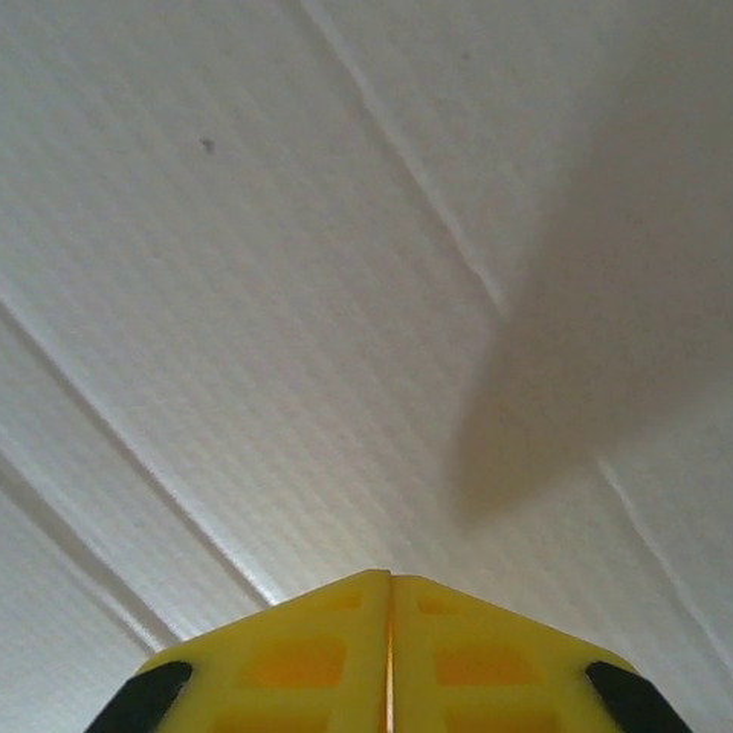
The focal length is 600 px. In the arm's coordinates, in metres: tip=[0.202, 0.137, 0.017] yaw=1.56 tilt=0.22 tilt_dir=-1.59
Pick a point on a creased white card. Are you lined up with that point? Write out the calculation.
Creased white card: at (280, 307)
Where the gripper would land: (402, 565)
Gap right in the image ~ -0.017 m
Gap up in the image ~ 0.045 m
Image right, in the arm's axes = (cos(yaw), sin(yaw)) = (cos(1.56), sin(1.56)) = (0.011, 1.000)
Image up, in the arm's axes = (-sin(yaw), cos(yaw)) = (-1.000, 0.011)
Move = gap right * image right + gap up * image up = -0.017 * (0.011, 1.000) + 0.045 * (-1.000, 0.011) = (-0.045, -0.017) m
Target = tip + move = (0.202, 0.137) + (-0.045, -0.017) = (0.157, 0.120) m
Distance to move = sqrt((-0.045)**2 + (-0.017)**2) = 0.048 m
Lined up (within 0.02 m)? 0.048 >= 0.02, so no
